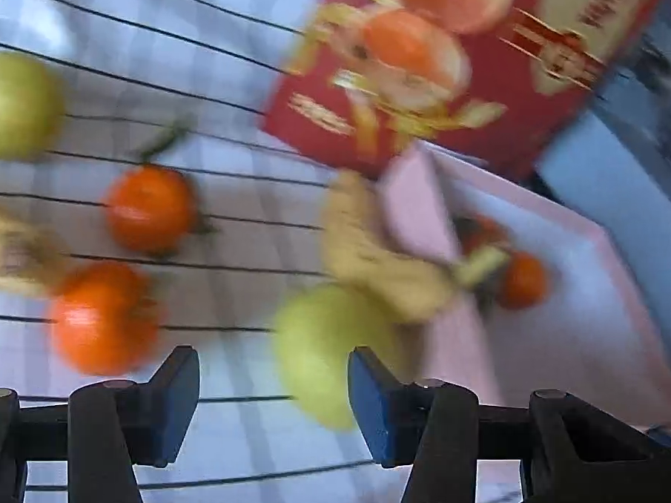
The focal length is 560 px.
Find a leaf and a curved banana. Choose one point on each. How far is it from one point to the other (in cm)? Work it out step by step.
Leaf: at (165, 141), depth ≈ 27.9 cm
Curved banana: at (381, 255), depth ≈ 28.1 cm
Gap in the image plane ≈ 12.5 cm
Depth gap = 28.1 − 27.9 = 0.2 cm
Distance = √(gap in the image plane² + depth gap²) = √(12.5² + 0.2²) = 12.5 cm
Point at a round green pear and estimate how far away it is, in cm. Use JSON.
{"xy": [8, 104], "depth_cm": 25.5}
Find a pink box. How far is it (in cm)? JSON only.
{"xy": [596, 300], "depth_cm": 38.4}
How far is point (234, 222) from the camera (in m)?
0.328
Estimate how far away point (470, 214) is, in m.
0.374
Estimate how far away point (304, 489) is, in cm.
22.6
